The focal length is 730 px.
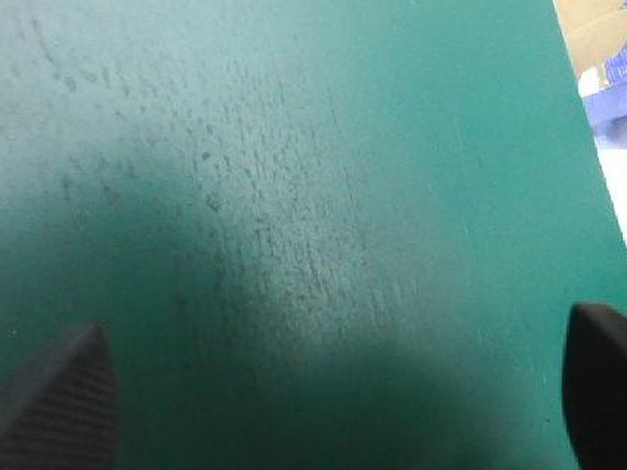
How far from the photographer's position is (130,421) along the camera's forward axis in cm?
12.3

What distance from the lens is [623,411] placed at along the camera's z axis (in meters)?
0.100

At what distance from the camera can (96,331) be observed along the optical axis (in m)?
0.113

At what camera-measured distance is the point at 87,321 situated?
119mm

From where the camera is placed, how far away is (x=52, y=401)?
0.324ft

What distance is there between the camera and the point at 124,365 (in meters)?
0.123

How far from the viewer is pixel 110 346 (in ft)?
0.406

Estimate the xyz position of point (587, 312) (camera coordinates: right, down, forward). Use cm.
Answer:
(4.2, 1.2, 11.2)

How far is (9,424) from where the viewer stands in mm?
89

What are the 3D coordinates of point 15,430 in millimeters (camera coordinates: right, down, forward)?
(-35, 23, 90)
